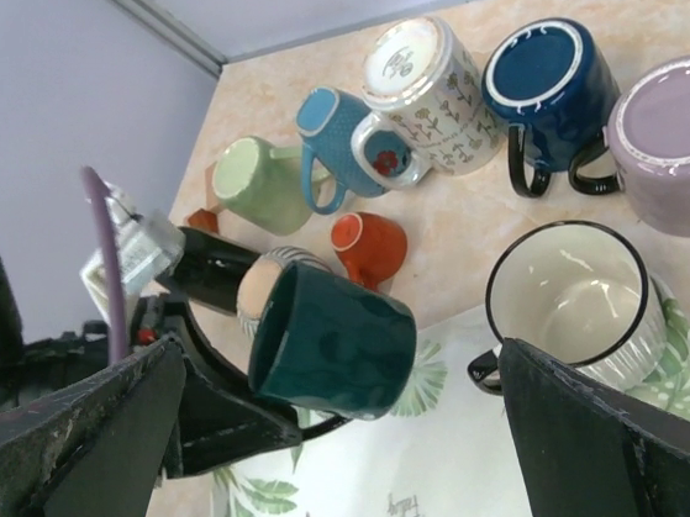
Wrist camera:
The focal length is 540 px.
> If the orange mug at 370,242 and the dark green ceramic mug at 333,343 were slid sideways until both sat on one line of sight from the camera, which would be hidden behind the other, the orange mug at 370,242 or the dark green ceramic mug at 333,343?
the orange mug
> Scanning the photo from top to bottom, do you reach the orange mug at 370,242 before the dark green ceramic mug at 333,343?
yes
